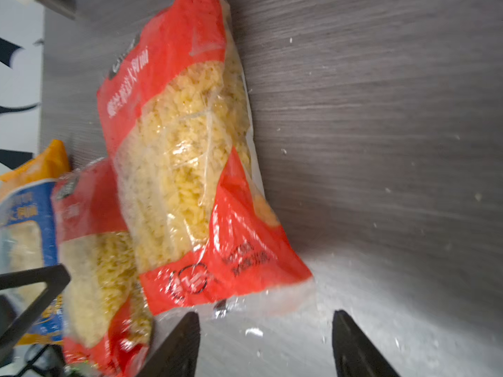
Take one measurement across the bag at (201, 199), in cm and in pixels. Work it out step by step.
True size ≈ 19.0 cm
Edges: (147, 23), (231, 296)
Size in the image = √((231 − 147)² + (296 − 23)²) = 286 px
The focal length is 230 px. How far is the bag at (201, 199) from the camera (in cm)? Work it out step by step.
Depth = focal length × true size / size in the image = 230 × 19.0 / 286 = 15.3 cm
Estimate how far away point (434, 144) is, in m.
0.118
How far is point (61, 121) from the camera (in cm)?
37.8
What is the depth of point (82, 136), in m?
0.338
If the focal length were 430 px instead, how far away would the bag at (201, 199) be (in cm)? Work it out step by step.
Depth = focal length × true size / size in the image = 430 × 19.0 / 286 = 28.6 cm
